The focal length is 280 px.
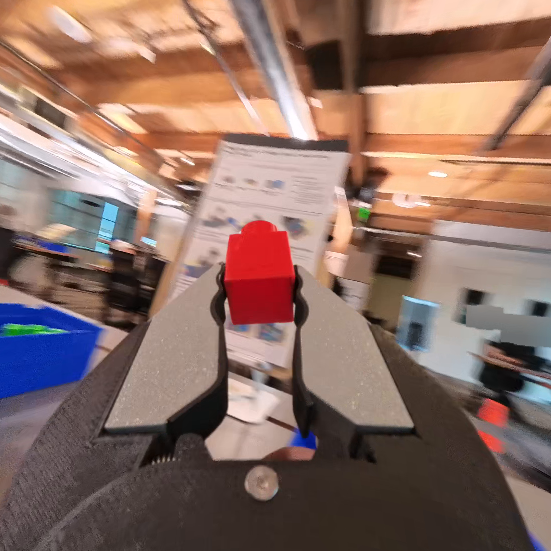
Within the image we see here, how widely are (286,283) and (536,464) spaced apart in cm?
386.3

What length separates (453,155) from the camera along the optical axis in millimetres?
3813

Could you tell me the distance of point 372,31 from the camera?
2694 millimetres

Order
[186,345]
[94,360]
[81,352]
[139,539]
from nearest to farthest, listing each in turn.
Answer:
1. [139,539]
2. [186,345]
3. [81,352]
4. [94,360]

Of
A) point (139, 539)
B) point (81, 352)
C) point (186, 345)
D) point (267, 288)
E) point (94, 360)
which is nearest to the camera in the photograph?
point (139, 539)

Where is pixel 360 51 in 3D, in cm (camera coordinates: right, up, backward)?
(78.4, 210.8, -282.8)

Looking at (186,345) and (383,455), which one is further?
(186,345)

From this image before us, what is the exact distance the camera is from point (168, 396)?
0.066m

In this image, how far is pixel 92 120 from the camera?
4825 millimetres

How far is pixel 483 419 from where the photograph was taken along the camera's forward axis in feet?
4.864

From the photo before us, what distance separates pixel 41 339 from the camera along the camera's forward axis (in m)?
0.407

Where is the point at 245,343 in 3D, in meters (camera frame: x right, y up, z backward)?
(-0.059, -0.129, -0.500)

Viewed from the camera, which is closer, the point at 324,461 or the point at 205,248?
the point at 324,461

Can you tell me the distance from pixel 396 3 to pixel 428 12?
0.901 feet

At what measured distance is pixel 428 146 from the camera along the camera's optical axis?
155.09 inches

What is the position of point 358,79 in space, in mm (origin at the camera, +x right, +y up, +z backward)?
(806, 1937, -2960)

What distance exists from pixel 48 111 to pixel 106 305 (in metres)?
3.069

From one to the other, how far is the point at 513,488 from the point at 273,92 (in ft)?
9.349

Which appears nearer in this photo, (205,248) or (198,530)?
(198,530)

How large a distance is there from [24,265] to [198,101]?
11.443 feet

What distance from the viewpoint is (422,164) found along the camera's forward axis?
184.37 inches

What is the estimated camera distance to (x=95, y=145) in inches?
188.58

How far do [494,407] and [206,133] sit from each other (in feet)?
17.430
